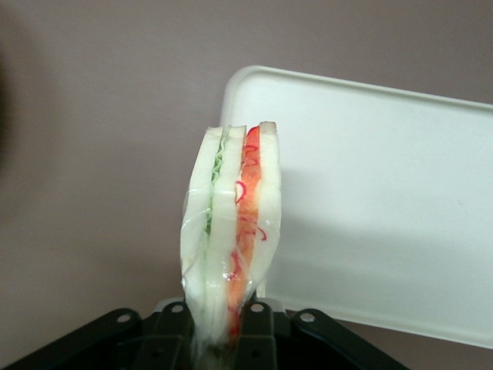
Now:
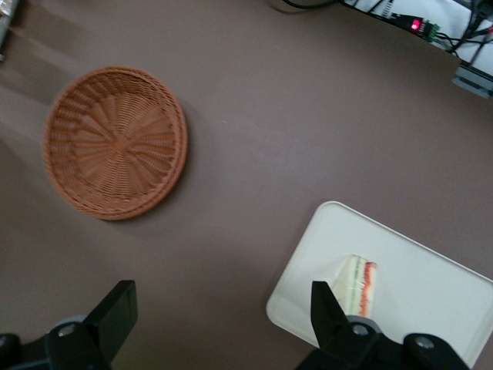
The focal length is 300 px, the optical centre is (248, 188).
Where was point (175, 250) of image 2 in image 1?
[33, 234]
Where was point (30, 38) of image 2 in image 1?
out of view
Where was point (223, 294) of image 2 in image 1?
[128, 276]
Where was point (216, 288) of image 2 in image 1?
[115, 271]
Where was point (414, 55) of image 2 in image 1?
out of view
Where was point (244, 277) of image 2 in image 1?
[151, 241]
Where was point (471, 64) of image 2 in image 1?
out of view
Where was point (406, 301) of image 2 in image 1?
[412, 196]
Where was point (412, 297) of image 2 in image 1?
[420, 186]
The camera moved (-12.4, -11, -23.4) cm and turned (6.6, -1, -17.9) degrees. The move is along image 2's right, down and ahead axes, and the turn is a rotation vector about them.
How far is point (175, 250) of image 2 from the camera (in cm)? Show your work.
Match in image 1: (33, 234)
Lens distortion: small
With the camera's turn undone = (33, 234) rotated by (-6.6, 1, 17.9) degrees = (29, 200)
Shift in x = 29 - 175 = -146 px
Pixels from centre = 29 - 248 = -219 px
Depth = (focal length × move right - pixels from centre × move ahead) / shift = (300 × (-12.4) - (-219) × (-23.4)) / (-146) = (-3720 - 5124.6) / (-146) = -8844.6 / (-146) = 60.6 cm
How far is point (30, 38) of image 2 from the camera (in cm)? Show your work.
Match in image 1: out of view, so can't triangulate
Depth by eye ≈ 64.9 cm
